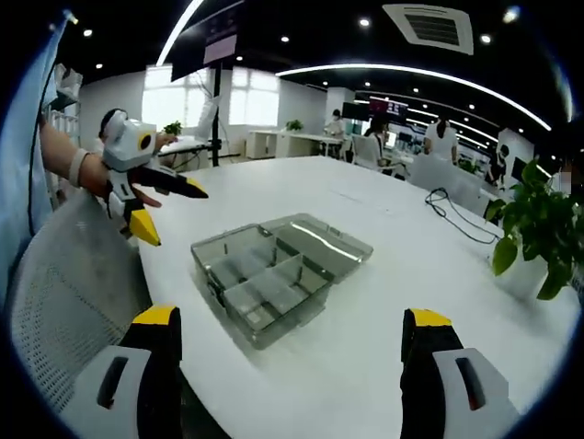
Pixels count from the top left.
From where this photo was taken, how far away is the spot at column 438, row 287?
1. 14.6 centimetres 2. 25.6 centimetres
2.
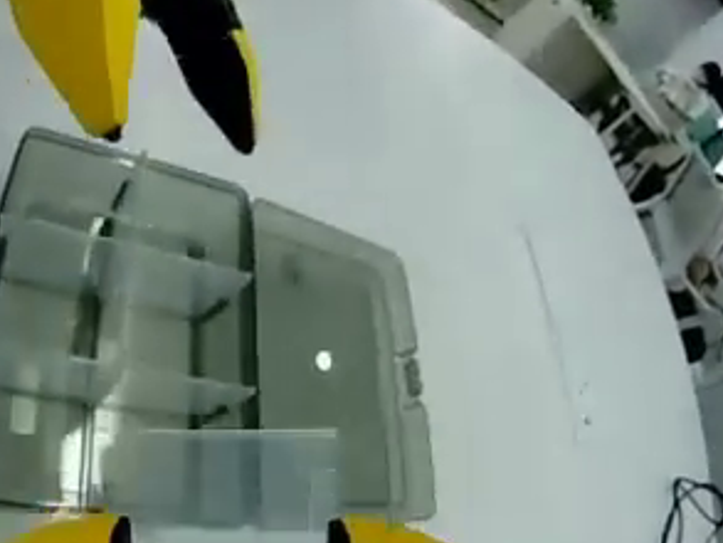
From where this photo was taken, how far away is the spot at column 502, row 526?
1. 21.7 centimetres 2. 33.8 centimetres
2.
